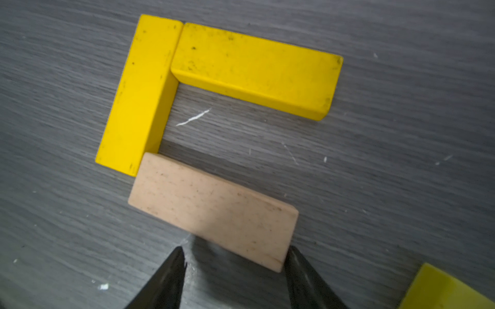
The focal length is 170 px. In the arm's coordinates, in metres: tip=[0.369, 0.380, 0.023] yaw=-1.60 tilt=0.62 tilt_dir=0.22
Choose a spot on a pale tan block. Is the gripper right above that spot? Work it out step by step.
Pale tan block: pixel (214, 208)
Spot straight below the gripper: (240, 254)
Offset right in the image ≈ -0.012 m
Offset up in the image ≈ 0.025 m
Image right, in the arm's axes = (cos(yaw), sin(yaw)) = (cos(-1.60), sin(-1.60)) = (-0.029, -1.000)
Image up, in the arm's axes = (-sin(yaw), cos(yaw)) = (1.000, -0.029)
Move = offset right · image right + offset up · image up = -0.012 · (-0.029, -1.000) + 0.025 · (1.000, -0.029) = (0.025, 0.011) m
New position = tip + move = (0.369, 0.380) + (0.025, 0.011) = (0.394, 0.391) m
Length of the move = √(0.025² + 0.011²) = 0.027 m
Lined up (within 0.02 m)? 0.027 ≥ 0.02, so no
